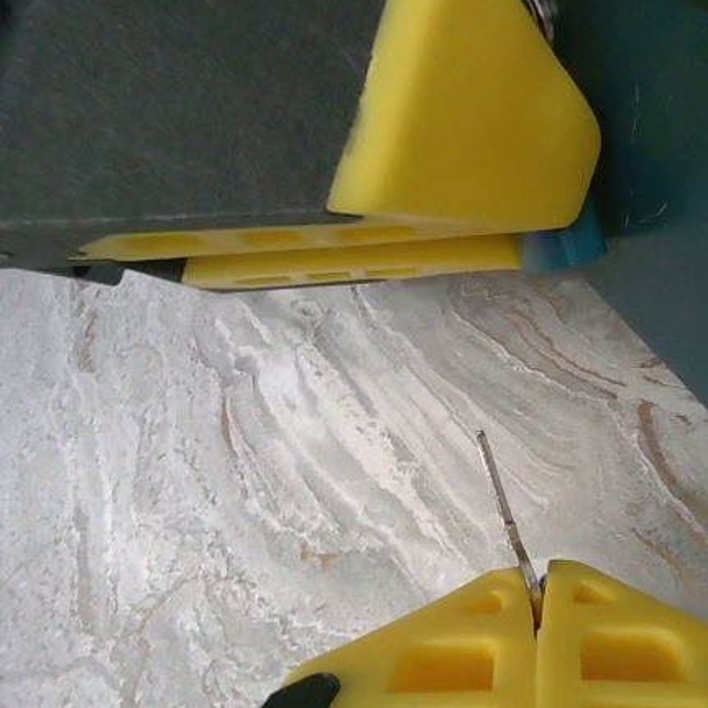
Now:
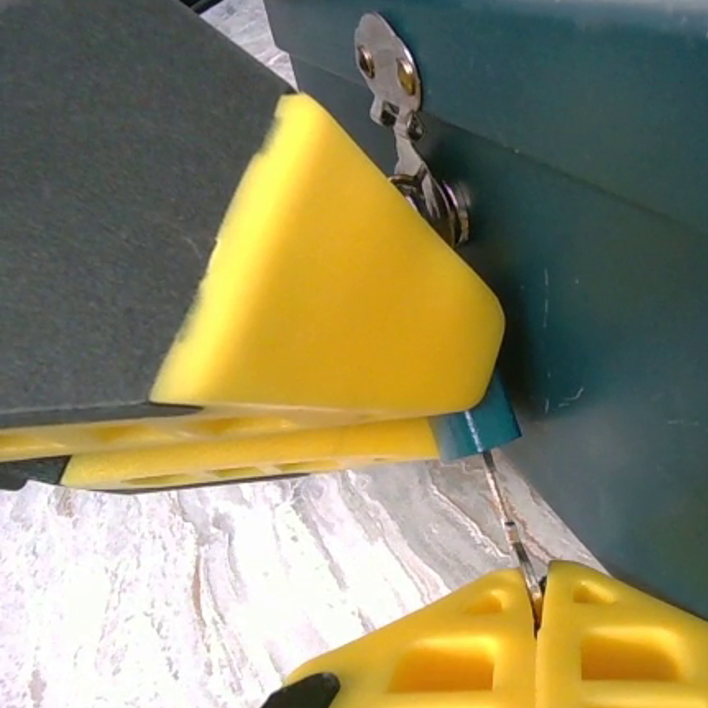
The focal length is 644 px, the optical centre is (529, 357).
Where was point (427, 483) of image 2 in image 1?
[450, 312]
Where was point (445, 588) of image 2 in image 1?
[474, 407]
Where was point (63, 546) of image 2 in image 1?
[88, 398]
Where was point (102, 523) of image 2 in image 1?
[125, 375]
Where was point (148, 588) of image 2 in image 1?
[177, 429]
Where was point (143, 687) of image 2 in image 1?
[182, 514]
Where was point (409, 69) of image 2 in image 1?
out of view
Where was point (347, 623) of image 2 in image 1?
[378, 444]
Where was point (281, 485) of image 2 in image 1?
[301, 327]
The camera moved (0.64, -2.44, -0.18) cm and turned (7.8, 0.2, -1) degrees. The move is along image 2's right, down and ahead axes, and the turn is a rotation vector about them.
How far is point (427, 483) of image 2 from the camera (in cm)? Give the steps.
Same point in image 1: (450, 312)
Lens distortion: small
Corrected for the turn = (450, 312) rotated by (-7.8, -0.2, 1) degrees = (448, 398)
Disparity in y = 398 − 483 = -85 px
Pixels from centre = 398 − 357 = 41 px
Depth = (focal length × move down − pixels from centre × move ahead) / disparity = (644 × (-2.44) − 41 × (-0.18)) / (-85) = (-1571.36 − (-7.38)) / (-85) = -1563.98 / (-85) = 18.4 cm
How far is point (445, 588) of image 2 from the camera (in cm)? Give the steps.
Same point in image 1: (474, 407)
Lens distortion: small
Corrected for the turn = (474, 407) rotated by (-7.8, -0.2, 1) degrees = (469, 496)
Disparity in y = 496 − 588 = -92 px
Pixels from centre = 496 − 357 = 139 px
Depth = (focal length × move down − pixels from centre × move ahead) / disparity = (644 × (-2.44) − 139 × (-0.18)) / (-92) = (-1571.36 − (-25.02)) / (-92) = -1546.34 / (-92) = 16.8 cm
